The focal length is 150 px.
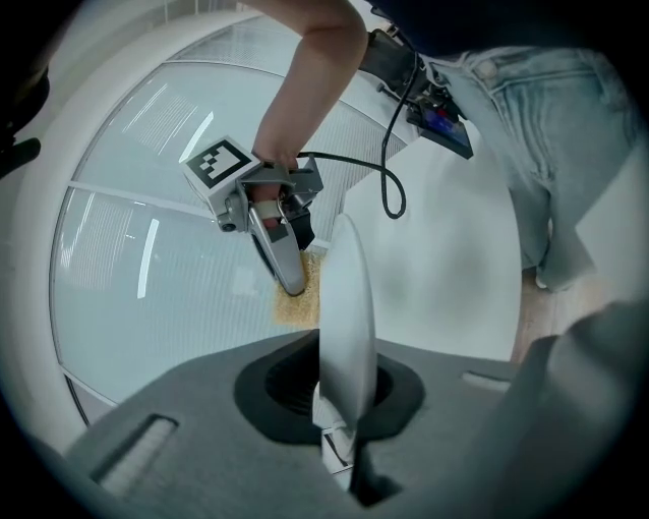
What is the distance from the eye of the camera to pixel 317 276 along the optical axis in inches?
6.87

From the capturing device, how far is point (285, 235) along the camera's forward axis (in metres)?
0.154

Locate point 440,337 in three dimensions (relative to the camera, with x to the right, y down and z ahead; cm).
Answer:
(21.7, 14.6, 23.0)

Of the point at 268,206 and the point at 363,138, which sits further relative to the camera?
the point at 363,138

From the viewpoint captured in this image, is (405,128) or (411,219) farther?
(405,128)

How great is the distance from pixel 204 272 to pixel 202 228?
17.5 cm

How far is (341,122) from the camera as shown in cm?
78.4

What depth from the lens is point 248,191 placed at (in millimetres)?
134

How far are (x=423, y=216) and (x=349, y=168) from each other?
2.044 feet

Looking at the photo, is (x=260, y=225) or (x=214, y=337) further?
(x=214, y=337)

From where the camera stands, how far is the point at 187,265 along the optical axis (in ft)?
1.590

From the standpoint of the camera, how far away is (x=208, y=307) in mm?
510

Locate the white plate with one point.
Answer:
[347, 305]

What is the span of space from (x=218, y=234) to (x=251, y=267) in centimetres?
19.1

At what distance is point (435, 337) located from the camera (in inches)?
9.38

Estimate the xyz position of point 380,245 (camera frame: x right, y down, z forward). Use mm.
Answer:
(170, -41, 445)

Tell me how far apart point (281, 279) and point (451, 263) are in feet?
1.001

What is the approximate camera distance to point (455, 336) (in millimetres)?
207
